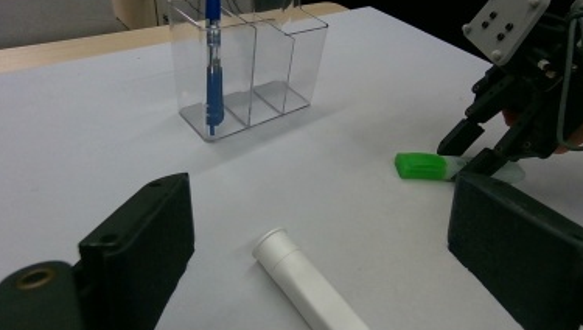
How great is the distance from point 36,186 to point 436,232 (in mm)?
293

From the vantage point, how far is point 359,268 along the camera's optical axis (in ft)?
0.735

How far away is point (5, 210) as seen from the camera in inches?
8.58

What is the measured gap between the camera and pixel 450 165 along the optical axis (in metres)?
0.297

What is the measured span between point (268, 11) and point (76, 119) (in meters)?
0.197

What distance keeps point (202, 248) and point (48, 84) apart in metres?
0.244

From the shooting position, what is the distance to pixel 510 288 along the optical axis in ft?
0.246

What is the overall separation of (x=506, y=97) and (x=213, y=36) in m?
0.238

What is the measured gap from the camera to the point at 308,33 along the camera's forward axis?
0.289 m

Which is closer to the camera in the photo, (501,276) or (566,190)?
(501,276)

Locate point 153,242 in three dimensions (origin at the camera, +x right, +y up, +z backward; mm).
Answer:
(-30, -16, -72)

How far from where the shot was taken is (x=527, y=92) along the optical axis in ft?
0.868

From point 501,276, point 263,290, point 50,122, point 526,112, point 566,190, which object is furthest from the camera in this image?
point 566,190

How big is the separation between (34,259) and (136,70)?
0.750ft

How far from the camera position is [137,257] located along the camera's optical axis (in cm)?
6.5

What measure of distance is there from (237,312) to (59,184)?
0.158 metres

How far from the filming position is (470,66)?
50.4cm

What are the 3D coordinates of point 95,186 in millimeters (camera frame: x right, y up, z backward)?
(-142, -15, -243)

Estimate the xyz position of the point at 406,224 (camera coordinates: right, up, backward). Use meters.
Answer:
(0.089, -0.046, -0.258)

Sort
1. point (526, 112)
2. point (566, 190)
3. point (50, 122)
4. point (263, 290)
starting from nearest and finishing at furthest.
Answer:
point (263, 290)
point (526, 112)
point (50, 122)
point (566, 190)

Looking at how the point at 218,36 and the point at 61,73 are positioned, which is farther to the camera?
the point at 61,73

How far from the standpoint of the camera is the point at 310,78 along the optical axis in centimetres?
33.0

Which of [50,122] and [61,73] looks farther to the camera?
[61,73]
